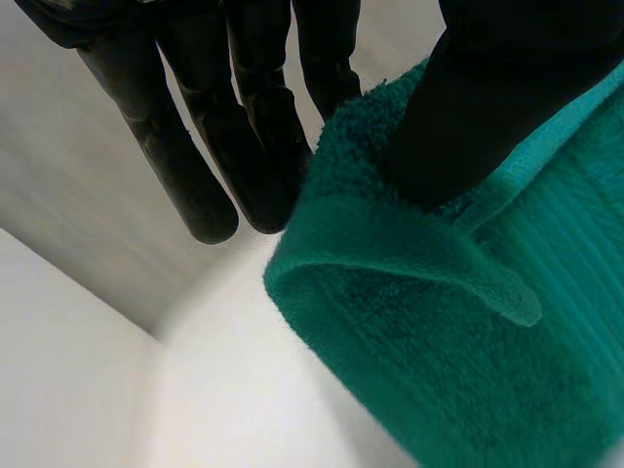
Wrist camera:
Question: Distance of pixel (84,71) from the lens? No need to be exact.
Answer: 54 cm

Question: Which is the more distant of pixel (7,260) and pixel (295,453)?
Answer: pixel (7,260)

Question: Depth estimate for pixel (186,445), please. No need to be exact.
Answer: 39 cm

Question: Let me know the depth of pixel (76,354). No need to be exact.
Answer: 47 cm

Question: Can you tell if pixel (99,355) is closer to the camera than pixel (439,19)?
Answer: yes

Question: From pixel (99,355), how far is pixel (186,445)? No need to be exact.
Answer: 21 cm

